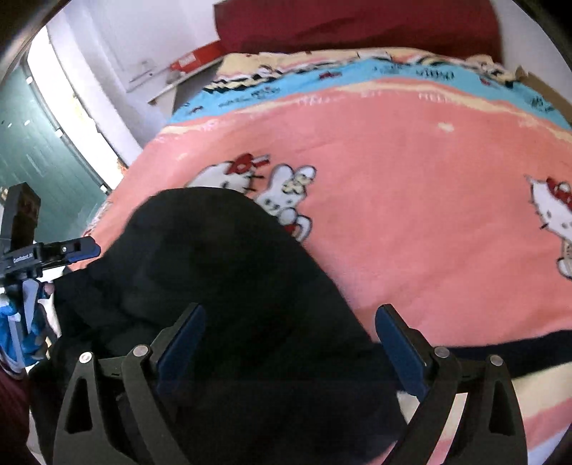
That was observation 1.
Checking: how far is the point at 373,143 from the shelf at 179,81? 103.1 cm
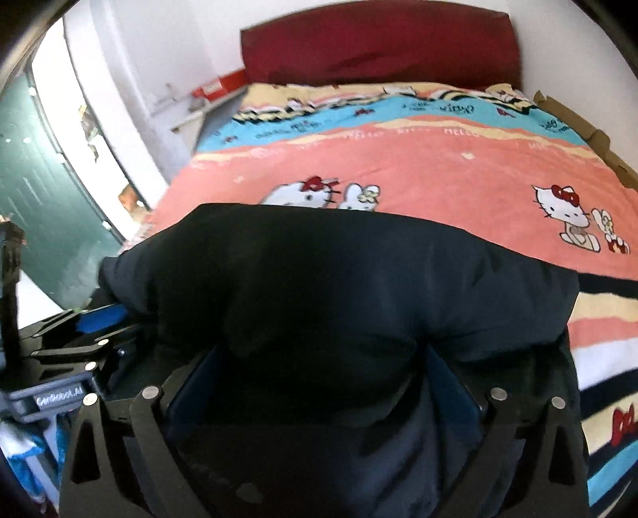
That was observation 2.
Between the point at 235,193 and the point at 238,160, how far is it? 21.0 cm
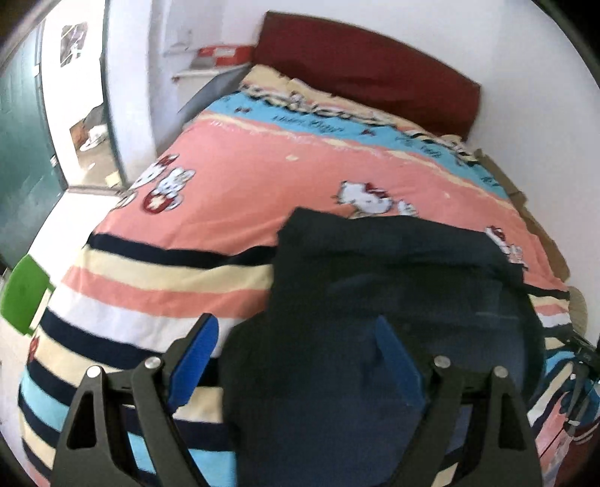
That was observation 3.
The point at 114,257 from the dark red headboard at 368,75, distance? 140.6 cm
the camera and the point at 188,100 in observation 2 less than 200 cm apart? yes
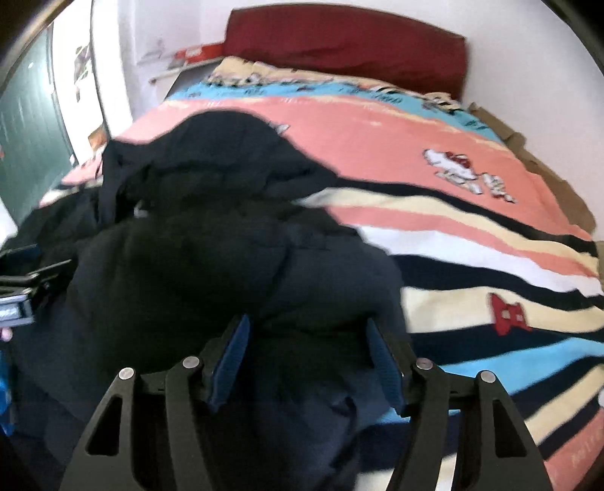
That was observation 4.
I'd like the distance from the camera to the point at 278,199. 25.8 cm
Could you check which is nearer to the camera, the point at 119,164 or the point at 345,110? the point at 119,164
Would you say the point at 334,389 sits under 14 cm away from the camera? yes
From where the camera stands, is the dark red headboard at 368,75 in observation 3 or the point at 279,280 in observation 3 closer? the point at 279,280 in observation 3
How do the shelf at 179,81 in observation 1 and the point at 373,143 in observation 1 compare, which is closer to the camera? the point at 373,143 in observation 1
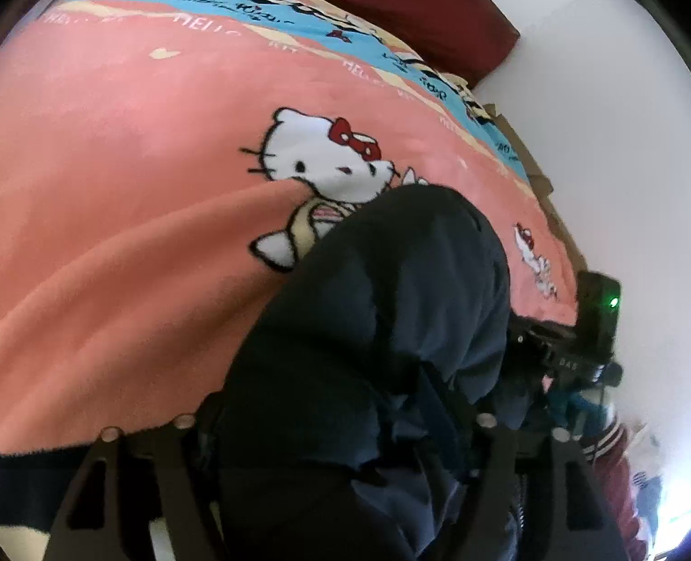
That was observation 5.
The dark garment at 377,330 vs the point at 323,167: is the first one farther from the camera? no
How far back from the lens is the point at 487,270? 13.7 cm
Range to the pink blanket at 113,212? 10.0 cm
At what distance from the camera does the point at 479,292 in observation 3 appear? 19.6 cm
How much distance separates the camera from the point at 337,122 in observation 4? 52.4 cm
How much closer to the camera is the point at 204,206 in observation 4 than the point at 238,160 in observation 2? 40.8 cm
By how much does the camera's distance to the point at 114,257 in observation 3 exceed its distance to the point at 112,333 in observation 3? 7.0 cm
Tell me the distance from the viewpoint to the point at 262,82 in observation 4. 86.5 cm
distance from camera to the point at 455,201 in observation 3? 64.8 cm
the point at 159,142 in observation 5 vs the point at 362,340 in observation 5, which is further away the point at 159,142 in observation 5
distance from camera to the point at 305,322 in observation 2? 11.3 cm
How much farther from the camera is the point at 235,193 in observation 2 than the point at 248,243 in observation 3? 14.6 cm
